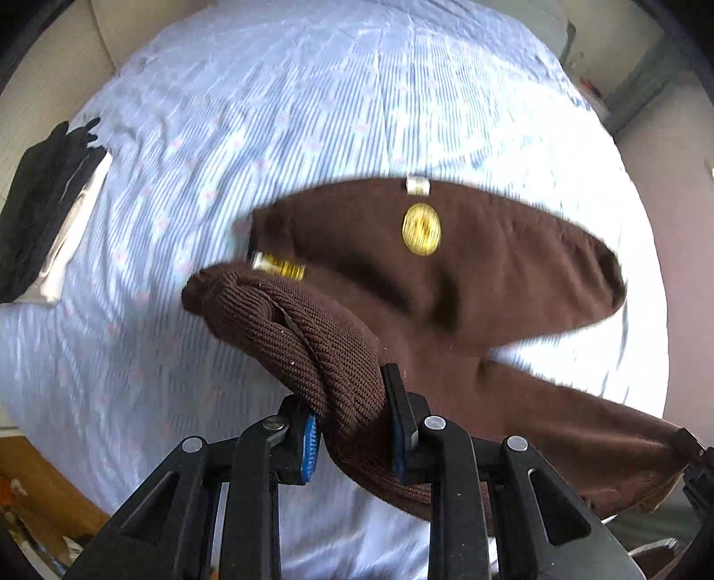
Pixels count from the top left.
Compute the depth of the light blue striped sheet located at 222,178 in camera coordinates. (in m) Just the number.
0.266
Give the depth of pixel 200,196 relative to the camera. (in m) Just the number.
0.259
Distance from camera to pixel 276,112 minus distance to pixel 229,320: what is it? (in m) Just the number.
0.190
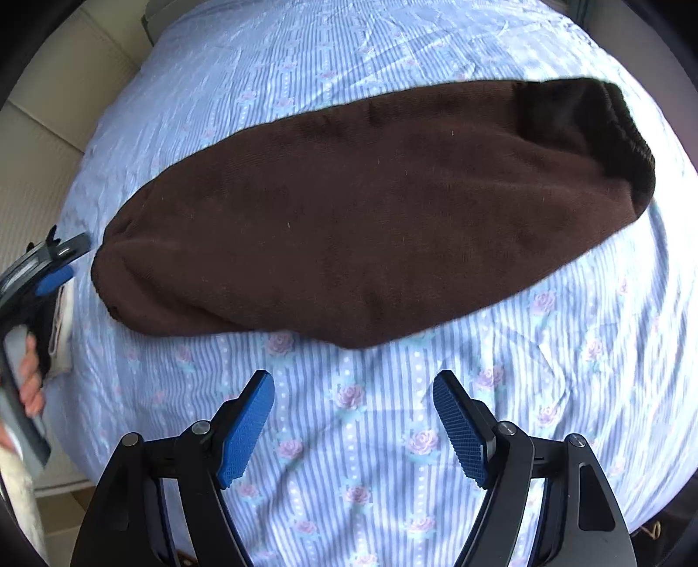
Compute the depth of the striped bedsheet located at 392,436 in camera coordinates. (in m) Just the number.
0.174
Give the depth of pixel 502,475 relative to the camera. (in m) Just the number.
0.051
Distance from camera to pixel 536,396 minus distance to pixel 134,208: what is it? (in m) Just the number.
-0.026
